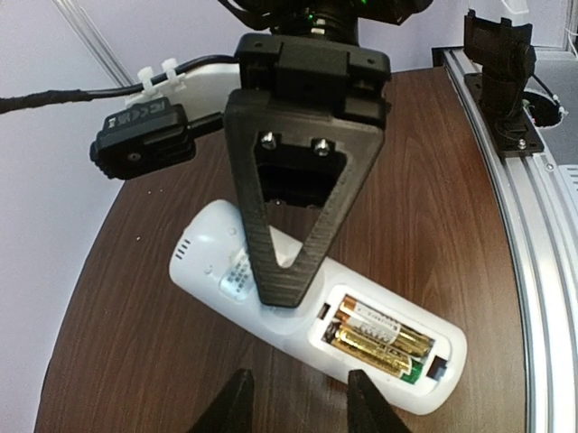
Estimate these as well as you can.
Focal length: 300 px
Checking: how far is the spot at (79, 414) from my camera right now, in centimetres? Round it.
32 centimetres
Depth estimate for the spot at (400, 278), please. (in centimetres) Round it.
29 centimetres
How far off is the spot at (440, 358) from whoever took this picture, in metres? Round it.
0.11 metres
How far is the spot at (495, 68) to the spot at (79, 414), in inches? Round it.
29 inches
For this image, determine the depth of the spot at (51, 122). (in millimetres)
467 millimetres
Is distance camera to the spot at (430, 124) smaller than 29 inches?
Yep
